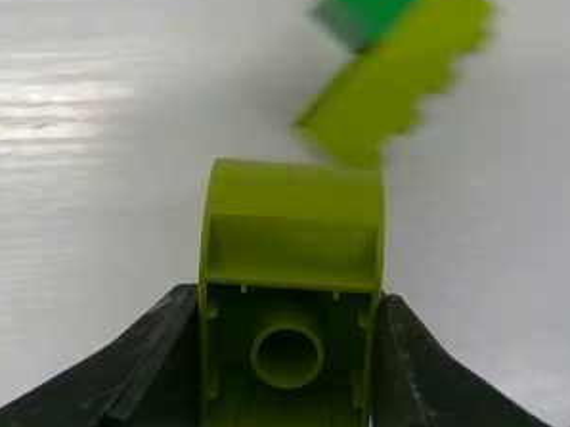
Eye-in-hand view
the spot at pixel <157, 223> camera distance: 22.6 cm.
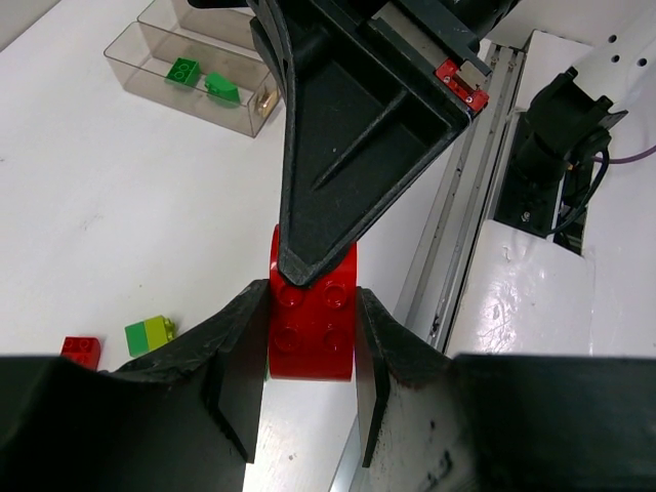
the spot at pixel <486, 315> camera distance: 45.9 cm.
